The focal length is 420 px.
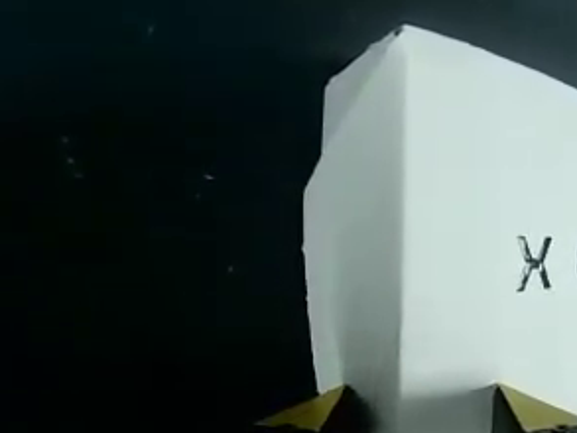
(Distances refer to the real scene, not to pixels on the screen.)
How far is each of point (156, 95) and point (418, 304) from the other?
0.307 ft

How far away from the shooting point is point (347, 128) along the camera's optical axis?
111 mm

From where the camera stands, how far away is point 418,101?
9.5cm

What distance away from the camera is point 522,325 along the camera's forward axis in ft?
0.349

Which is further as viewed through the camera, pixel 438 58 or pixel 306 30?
pixel 306 30

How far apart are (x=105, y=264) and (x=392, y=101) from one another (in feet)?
0.294

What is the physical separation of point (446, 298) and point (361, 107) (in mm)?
55

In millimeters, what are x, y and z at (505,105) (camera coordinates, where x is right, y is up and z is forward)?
(59, 33, 103)

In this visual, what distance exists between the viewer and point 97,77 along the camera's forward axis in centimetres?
11.1

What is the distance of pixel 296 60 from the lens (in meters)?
0.126

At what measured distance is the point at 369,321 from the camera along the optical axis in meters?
0.104

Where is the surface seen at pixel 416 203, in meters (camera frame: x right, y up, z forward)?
(0.030, 0.003, 0.095)

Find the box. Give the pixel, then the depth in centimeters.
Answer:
(485, 235), 10.1 centimeters

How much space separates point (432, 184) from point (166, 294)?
7.9cm

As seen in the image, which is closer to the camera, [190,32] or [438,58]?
[438,58]

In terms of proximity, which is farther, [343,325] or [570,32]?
[570,32]

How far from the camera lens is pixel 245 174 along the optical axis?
0.402 ft

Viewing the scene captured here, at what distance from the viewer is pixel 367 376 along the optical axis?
105mm
